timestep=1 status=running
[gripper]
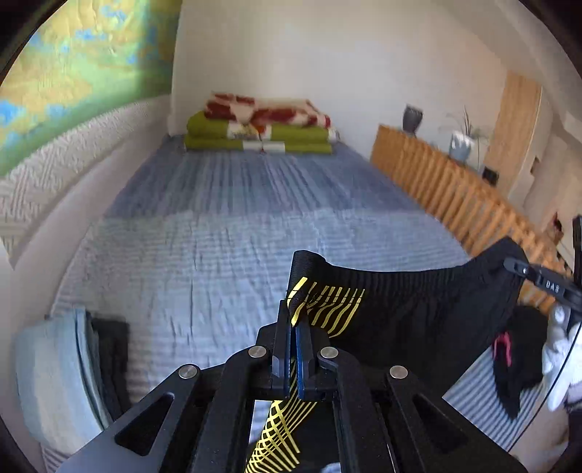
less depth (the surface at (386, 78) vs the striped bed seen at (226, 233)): striped bed seen at (226, 233)
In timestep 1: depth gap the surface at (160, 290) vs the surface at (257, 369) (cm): 35.8
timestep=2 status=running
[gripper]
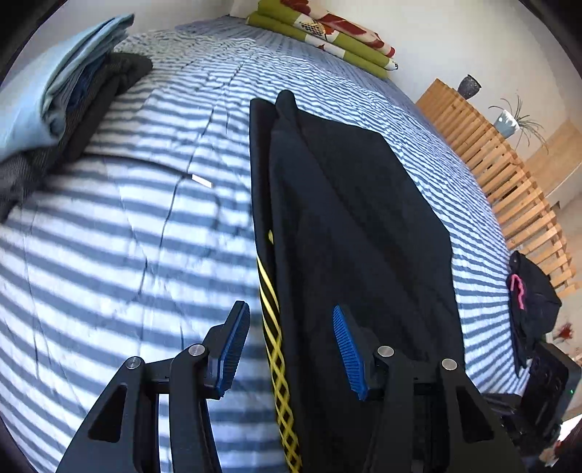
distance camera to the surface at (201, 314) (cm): 13.0
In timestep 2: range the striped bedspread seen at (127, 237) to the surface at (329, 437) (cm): 20.5
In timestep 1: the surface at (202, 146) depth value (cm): 103.1
